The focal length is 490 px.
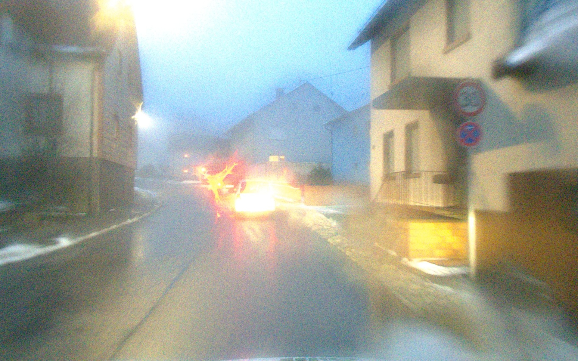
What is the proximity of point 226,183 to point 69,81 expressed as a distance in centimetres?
1430

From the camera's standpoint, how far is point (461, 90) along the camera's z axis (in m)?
8.02

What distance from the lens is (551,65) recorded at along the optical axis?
7.41 metres

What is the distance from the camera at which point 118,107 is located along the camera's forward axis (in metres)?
20.7

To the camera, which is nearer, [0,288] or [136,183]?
[0,288]

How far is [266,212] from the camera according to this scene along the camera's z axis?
17805mm

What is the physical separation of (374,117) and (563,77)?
348 inches

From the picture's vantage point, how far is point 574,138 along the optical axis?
6.80 m

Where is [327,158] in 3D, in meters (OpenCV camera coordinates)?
(3.49, -1.93, 50.32)

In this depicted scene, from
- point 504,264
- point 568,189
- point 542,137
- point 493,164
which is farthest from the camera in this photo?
point 493,164

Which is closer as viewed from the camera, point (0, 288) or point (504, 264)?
point (0, 288)

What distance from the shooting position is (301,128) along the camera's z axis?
49767 millimetres

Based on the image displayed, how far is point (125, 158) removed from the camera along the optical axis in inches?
884

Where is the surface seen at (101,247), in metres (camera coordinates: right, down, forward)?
(-4.40, 1.52, 11.14)

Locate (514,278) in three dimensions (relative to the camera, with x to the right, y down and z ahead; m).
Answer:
(3.67, 1.61, 8.10)

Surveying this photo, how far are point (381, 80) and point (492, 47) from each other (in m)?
6.34

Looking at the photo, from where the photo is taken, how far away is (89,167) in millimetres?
17868

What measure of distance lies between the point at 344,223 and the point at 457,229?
275 inches

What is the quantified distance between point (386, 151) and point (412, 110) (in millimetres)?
2363

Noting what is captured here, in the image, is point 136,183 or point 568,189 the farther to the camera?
point 136,183

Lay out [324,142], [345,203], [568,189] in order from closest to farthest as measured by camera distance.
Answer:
[568,189] → [345,203] → [324,142]

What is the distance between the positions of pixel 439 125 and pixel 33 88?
47.3ft

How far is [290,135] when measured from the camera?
4938 centimetres
